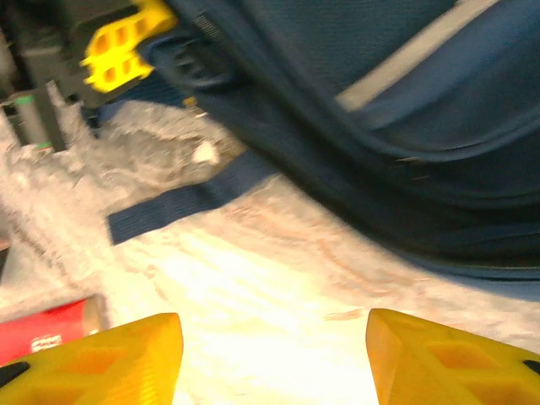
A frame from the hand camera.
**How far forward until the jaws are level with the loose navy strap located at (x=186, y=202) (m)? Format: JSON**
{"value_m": 0.151}

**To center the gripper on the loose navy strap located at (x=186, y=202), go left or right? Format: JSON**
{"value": "left"}

